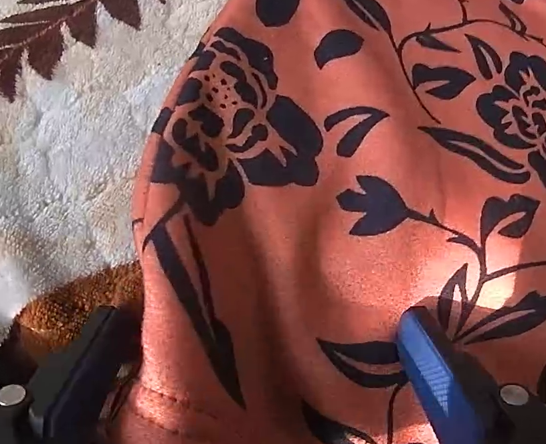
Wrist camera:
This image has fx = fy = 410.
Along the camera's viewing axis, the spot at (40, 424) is 6.1 cm out.
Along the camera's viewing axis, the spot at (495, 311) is 11.8 cm out.
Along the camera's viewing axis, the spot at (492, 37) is 15.8 cm out.
